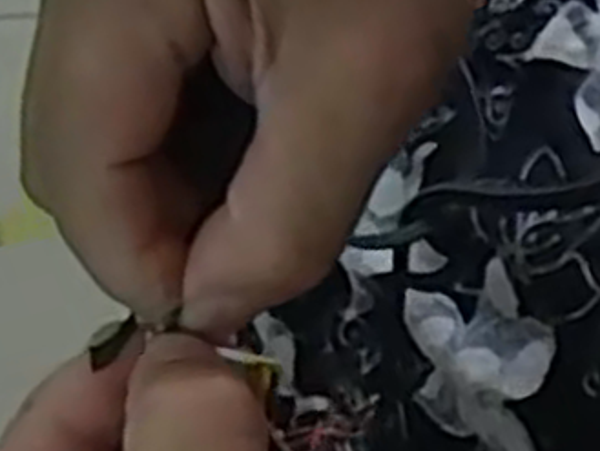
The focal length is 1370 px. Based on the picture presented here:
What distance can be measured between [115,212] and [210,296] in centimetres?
2.3

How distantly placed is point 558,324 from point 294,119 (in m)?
0.22

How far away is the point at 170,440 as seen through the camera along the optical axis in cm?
21.0

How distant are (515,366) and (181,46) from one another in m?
0.24

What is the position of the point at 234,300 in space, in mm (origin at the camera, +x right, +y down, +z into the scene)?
(-11, 13, 231)

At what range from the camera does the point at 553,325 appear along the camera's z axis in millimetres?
420

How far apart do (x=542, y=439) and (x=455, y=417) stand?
0.07 m

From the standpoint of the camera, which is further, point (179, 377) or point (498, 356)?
point (498, 356)

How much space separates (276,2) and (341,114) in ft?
0.07

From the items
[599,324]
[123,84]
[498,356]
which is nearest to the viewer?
[123,84]

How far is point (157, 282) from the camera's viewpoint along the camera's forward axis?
0.23 meters

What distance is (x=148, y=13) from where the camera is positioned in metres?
0.21

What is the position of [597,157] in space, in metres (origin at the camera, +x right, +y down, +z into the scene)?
(0.100, -0.023, 0.460)

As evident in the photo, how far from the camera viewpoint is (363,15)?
221 mm

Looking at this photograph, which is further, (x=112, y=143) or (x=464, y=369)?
(x=464, y=369)

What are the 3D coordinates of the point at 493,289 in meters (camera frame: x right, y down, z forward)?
(0.064, 0.021, 0.456)

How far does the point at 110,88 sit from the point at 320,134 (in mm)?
34

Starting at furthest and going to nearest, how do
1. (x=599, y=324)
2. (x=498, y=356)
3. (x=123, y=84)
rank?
(x=498, y=356)
(x=599, y=324)
(x=123, y=84)

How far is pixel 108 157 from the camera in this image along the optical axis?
21.7 cm

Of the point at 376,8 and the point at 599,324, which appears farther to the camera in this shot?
the point at 599,324

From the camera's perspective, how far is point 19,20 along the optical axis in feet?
3.77

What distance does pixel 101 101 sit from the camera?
21.6cm

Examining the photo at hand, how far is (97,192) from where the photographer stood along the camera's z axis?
0.22 metres
